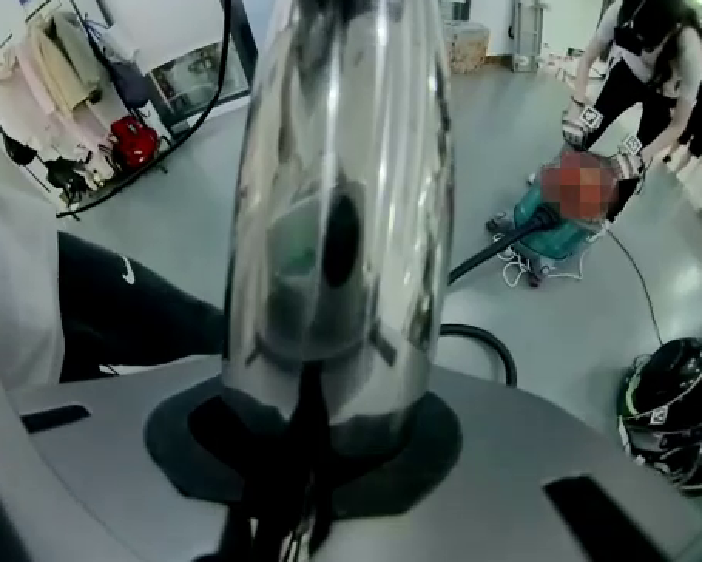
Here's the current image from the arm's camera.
* **closer to viewer the surface at (159, 195) vs the surface at (192, 116):** surface at (159, 195)
* **depth to the surface at (185, 281) (meters):** 0.937
* **depth to the surface at (198, 206) (meters):** 1.132
